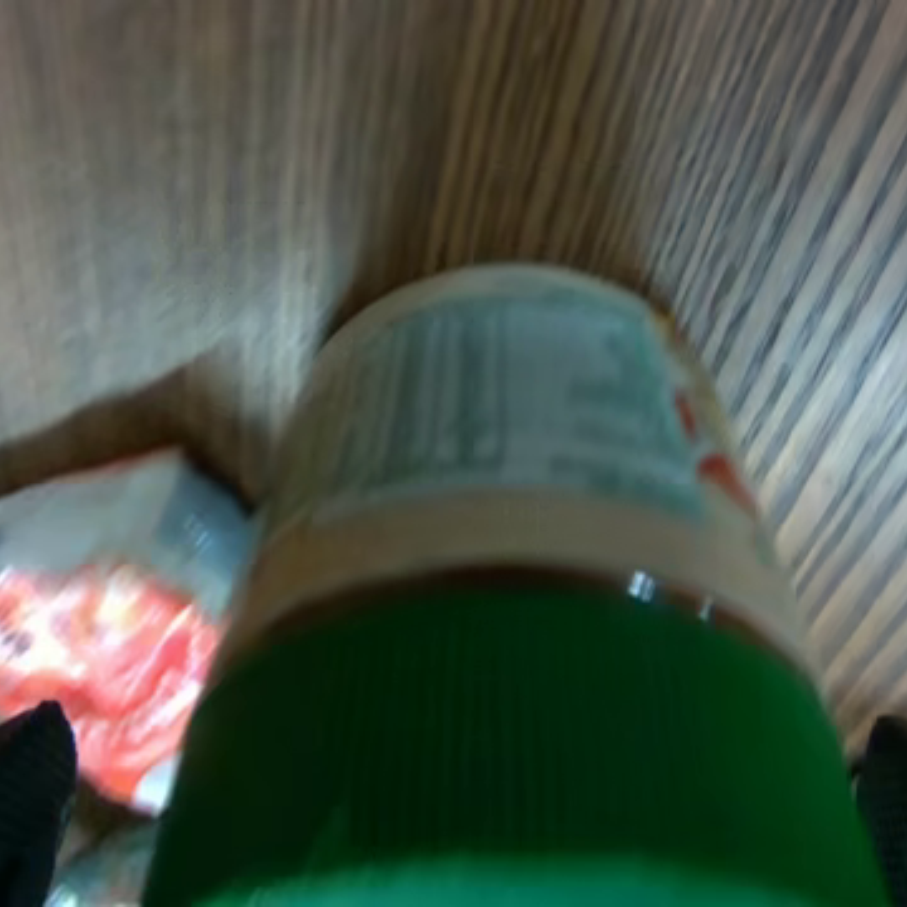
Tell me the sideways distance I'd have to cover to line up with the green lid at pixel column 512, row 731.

right by 0.4 cm

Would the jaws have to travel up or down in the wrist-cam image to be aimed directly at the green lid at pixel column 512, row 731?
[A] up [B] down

[A]

